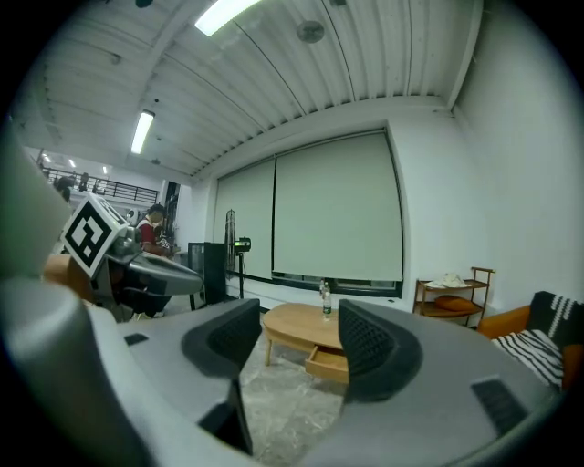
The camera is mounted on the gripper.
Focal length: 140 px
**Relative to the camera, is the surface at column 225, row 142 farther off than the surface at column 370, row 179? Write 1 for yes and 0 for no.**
1

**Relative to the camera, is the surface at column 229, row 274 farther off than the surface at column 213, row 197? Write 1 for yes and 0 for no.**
0

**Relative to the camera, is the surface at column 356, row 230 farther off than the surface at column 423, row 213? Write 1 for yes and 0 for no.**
1

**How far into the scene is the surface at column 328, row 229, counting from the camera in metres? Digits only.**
1.74

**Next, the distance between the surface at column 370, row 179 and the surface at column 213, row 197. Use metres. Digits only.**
3.20

